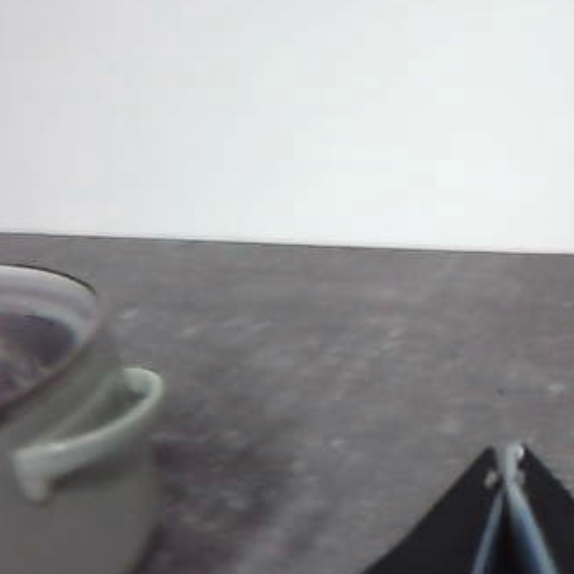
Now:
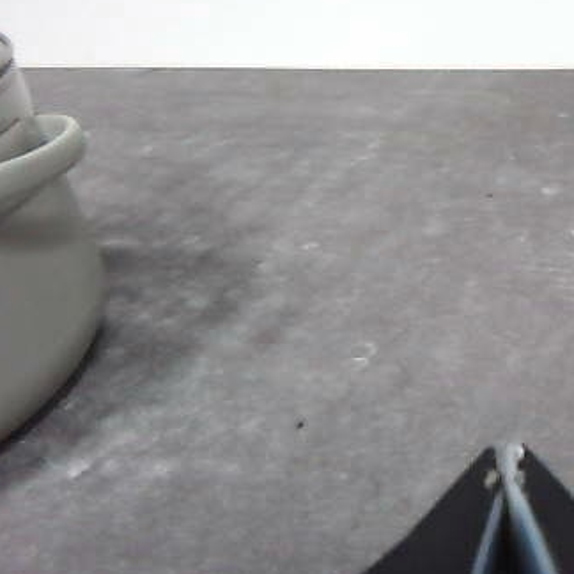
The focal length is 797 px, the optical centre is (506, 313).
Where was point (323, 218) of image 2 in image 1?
[350, 413]
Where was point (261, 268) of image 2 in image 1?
[294, 467]
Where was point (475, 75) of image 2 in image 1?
[488, 257]
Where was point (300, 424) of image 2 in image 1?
out of view
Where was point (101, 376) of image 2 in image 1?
out of view
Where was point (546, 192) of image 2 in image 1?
[552, 389]
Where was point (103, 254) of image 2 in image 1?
[153, 450]
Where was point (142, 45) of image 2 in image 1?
[185, 220]
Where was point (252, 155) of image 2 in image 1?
[285, 340]
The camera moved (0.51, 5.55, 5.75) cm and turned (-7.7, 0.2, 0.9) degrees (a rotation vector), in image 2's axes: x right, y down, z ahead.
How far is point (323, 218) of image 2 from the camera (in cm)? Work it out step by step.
Match in image 1: (350, 413)
Lens distortion: small
With the camera's turn undone = (350, 413) rotated by (7.7, -0.2, -0.9) degrees = (349, 308)
Disparity in y = 308 - 218 = 90 px
Pixels from centre = 308 - 313 = -5 px
Depth = (focal length * move down - pixels from centre * move ahead) / disparity = (797 * 5.55 - (-5) * 5.75) / 90 = (4423.35 - (-28.75)) / 90 = 4452.1 / 90 = 49.5 cm
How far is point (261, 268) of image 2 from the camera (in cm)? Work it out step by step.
Match in image 1: (294, 467)
Lens distortion: small
With the camera's turn undone = (294, 467) rotated by (7.7, -0.2, -0.9) degrees = (296, 361)
Disparity in y = 361 - 268 = 93 px
Pixels from centre = 361 - 313 = 48 px
Depth = (focal length * move down - pixels from centre * move ahead) / disparity = (797 * 5.55 - 48 * 5.75) / 93 = (4423.35 - 276) / 93 = 4147.35 / 93 = 44.6 cm
